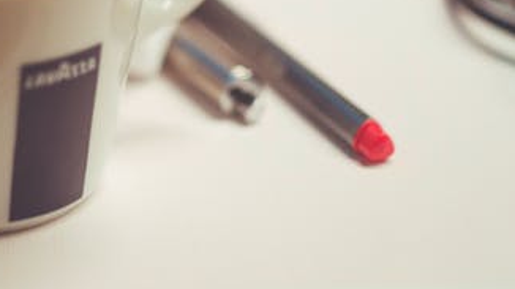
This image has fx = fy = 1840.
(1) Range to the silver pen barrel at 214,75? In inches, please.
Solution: 17
